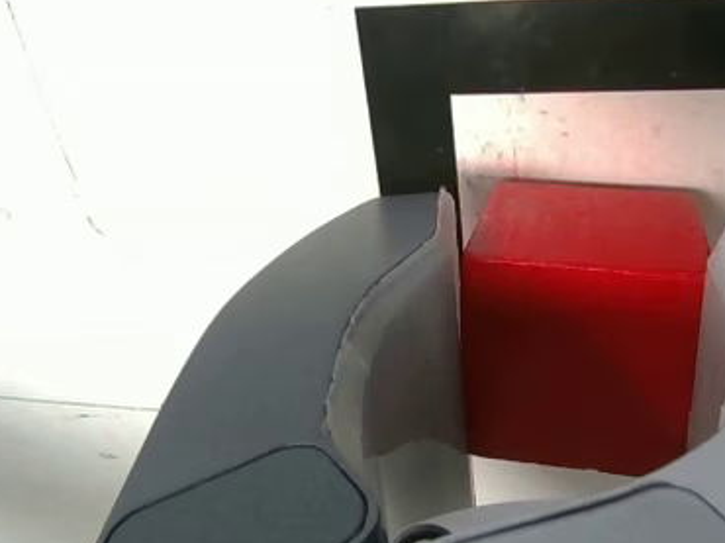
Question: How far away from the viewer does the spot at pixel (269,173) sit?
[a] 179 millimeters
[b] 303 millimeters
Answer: a

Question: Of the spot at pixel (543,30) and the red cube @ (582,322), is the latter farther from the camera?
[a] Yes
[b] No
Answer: b

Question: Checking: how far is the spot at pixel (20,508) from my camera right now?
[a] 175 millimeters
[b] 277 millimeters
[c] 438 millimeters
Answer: b

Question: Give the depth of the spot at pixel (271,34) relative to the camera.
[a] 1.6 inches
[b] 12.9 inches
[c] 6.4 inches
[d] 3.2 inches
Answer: c

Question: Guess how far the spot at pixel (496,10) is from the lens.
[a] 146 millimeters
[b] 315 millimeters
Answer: a

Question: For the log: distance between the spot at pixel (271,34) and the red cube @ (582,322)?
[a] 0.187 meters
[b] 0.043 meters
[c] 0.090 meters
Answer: c

